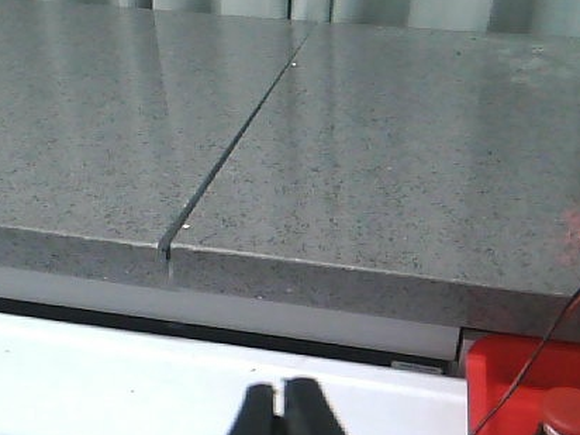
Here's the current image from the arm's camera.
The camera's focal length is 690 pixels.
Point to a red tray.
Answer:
(492,372)
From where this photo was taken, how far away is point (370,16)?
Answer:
about 106 cm
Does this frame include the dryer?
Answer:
nope
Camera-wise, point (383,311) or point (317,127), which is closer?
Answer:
point (383,311)
